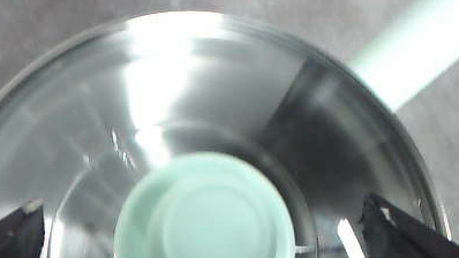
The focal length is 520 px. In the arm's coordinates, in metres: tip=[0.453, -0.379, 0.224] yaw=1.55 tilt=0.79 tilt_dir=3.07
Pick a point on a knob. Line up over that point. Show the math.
Knob: pixel (207, 247)
Spot straight below the gripper: (208, 213)
Gap right in the picture ≈ 0.000 m
Gap up in the picture ≈ -0.007 m
Picture right, in the arm's axes = (cos(yaw), sin(yaw)) = (cos(1.55), sin(1.55)) = (0.021, 1.000)
Picture up, in the arm's axes = (-sin(yaw), cos(yaw)) = (-1.000, 0.021)
Move = gap right * picture right + gap up * picture up = 0.000 * (0.021, 1.000) + (-0.007) * (-1.000, 0.021) = (0.007, 0.000) m
New position = tip + move = (0.453, -0.379) + (0.007, 0.000) = (0.460, -0.379) m
Distance to move = sqrt(0.007^2 + 0.000^2) = 0.007 m
Already lined up (within 0.02 m)? 0.007 < 0.02, so yes
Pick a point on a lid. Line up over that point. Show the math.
Lid: pixel (163, 89)
Spot straight below the gripper: (208, 213)
Gap right in the picture ≈ -0.013 m
Gap up in the picture ≈ 0.057 m
Picture right, in the arm's axes = (cos(yaw), sin(yaw)) = (cos(1.55), sin(1.55)) = (0.021, 1.000)
Picture up, in the arm's axes = (-sin(yaw), cos(yaw)) = (-1.000, 0.021)
Move = gap right * picture right + gap up * picture up = -0.013 * (0.021, 1.000) + 0.057 * (-1.000, 0.021) = (-0.057, -0.012) m
New position = tip + move = (0.453, -0.379) + (-0.057, -0.012) = (0.396, -0.391) m
Distance to move = sqrt((-0.057)^2 + (-0.012)^2) = 0.058 m
Already lined up (within 0.02 m)? 0.058 >= 0.02, so no
